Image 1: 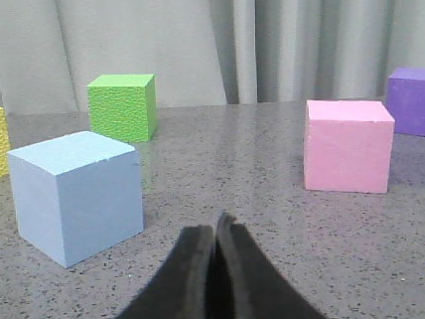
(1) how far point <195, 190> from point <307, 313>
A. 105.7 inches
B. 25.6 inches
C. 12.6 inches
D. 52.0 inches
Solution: C
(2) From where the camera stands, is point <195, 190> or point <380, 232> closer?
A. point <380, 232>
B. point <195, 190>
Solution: A
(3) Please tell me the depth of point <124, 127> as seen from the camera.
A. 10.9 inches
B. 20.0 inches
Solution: B
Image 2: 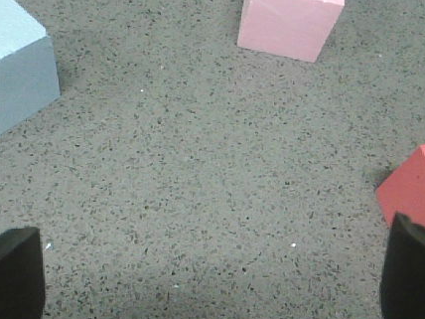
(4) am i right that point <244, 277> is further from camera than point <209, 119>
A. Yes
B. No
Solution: B
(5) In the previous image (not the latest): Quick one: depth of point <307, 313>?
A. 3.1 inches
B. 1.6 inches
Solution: A
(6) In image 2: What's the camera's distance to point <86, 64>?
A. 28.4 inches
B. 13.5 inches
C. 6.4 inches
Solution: B
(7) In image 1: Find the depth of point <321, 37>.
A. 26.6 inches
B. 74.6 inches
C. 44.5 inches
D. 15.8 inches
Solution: A
